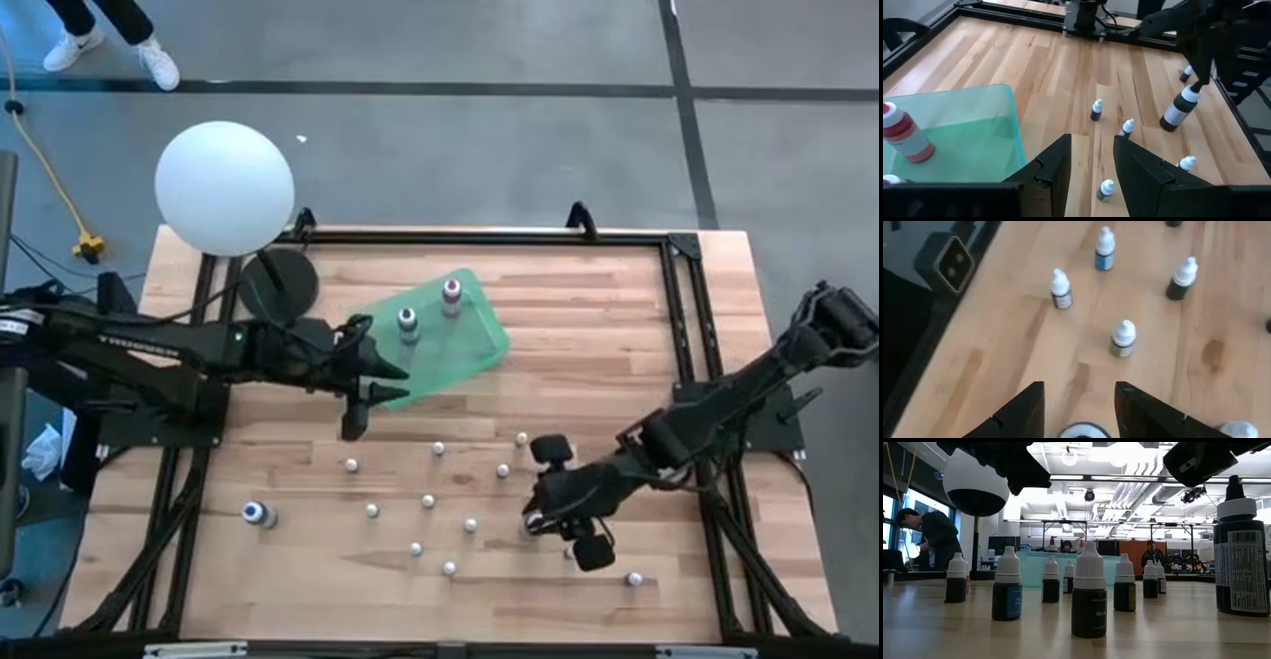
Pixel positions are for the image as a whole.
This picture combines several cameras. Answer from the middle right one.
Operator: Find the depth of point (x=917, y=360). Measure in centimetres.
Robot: Somewhere near 26.1 centimetres.
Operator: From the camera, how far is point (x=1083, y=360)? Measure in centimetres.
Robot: 25.3 centimetres.
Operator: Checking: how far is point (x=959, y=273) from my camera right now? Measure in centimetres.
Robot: Roughly 27.6 centimetres.
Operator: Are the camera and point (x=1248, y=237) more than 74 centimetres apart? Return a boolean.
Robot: False
